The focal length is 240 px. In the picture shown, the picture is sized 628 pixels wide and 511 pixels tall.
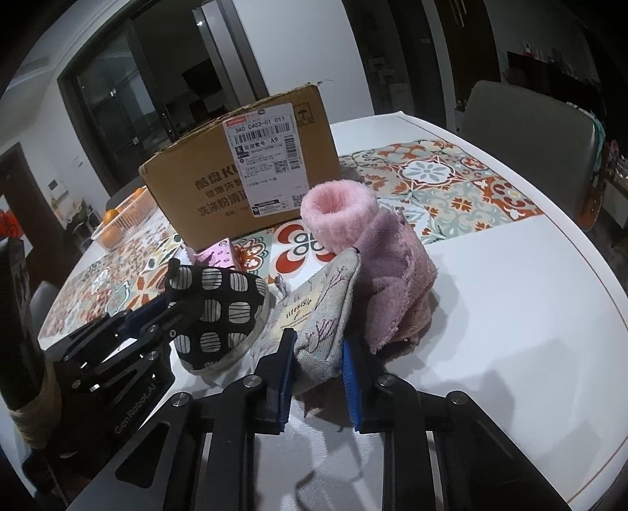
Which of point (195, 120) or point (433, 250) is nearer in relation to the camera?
point (433, 250)

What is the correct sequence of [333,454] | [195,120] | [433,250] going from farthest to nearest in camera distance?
[195,120] > [433,250] > [333,454]

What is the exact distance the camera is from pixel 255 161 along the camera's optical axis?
0.767 ft

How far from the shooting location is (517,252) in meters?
0.169

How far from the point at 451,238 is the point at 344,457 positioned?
0.204 metres

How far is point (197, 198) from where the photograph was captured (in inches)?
10.02

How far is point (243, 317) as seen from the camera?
0.177m

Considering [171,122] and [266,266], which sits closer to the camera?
[266,266]

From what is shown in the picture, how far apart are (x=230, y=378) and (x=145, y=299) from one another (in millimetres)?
215

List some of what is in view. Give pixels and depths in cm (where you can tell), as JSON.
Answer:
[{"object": "folded mauve towel", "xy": [397, 275], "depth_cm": 13.6}, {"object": "grey chair", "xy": [530, 126]}, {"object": "pink fluffy band", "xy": [338, 216]}]

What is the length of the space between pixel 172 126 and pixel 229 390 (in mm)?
1846

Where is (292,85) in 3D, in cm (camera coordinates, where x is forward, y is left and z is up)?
(109.8, 14.5, 106.9)

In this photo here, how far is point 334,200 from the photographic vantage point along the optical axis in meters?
0.235

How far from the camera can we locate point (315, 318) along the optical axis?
0.113 meters

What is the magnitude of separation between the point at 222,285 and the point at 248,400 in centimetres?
11.6

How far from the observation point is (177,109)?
8.735 ft

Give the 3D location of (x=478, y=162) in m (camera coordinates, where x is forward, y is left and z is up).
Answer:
(0.289, -0.250, 0.168)

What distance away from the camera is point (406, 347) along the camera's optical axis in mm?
152
